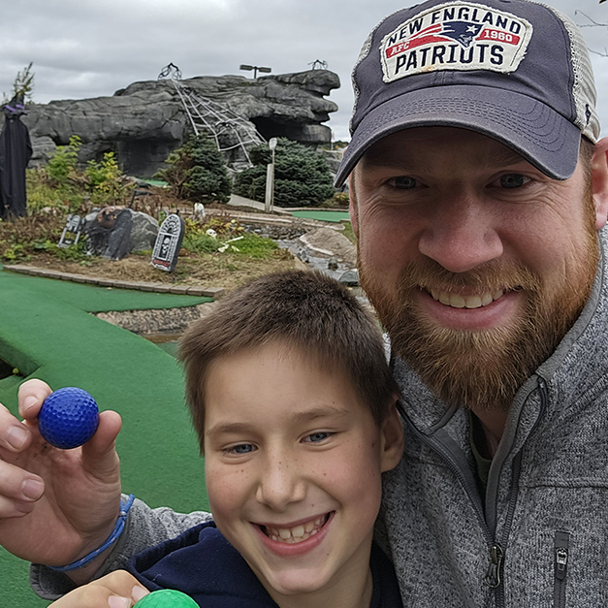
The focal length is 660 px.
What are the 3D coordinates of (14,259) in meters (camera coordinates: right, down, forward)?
(-4.90, -0.75, 10.94)

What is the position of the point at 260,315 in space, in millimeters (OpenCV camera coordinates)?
(-106, 28, 1591)

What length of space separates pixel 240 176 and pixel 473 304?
25041 mm

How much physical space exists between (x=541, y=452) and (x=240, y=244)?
12.5m

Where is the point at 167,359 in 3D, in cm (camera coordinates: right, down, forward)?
(-120, 48, 571)

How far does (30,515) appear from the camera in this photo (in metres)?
1.59

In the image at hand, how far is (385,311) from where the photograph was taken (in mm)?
1521

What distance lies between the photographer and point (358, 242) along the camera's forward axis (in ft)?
5.24

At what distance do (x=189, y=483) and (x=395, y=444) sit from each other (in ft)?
6.93

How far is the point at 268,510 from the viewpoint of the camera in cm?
142

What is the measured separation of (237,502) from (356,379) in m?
0.39

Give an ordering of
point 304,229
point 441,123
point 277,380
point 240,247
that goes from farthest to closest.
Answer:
point 304,229 > point 240,247 > point 277,380 > point 441,123

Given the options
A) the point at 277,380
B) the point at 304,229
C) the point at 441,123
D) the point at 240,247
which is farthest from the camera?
the point at 304,229

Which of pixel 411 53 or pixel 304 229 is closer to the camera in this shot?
pixel 411 53

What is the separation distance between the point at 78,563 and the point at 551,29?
1671 millimetres

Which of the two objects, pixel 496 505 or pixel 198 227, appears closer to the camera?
pixel 496 505

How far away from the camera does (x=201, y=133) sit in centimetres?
3184

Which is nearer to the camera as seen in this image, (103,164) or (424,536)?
(424,536)

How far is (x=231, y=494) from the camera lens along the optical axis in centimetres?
143

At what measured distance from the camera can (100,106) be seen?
29837 millimetres

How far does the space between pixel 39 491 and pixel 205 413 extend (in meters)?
0.41

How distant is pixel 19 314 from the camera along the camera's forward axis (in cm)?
662

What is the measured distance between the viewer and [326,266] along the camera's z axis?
12966 millimetres
